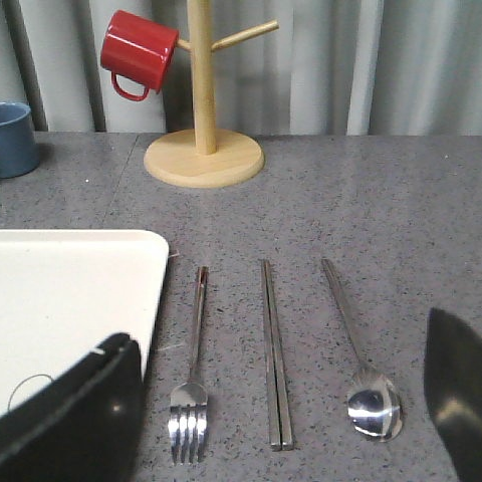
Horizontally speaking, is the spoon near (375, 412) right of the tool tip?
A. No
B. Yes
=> B
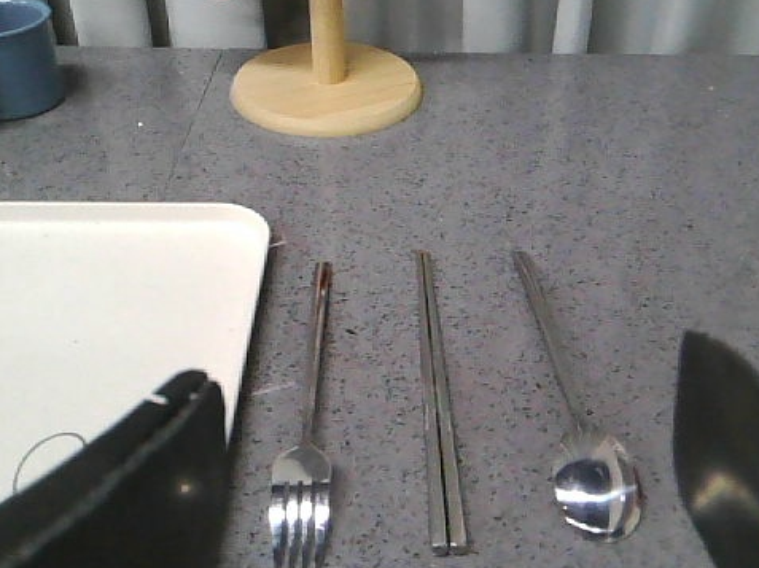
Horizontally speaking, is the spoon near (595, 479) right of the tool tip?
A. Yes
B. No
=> A
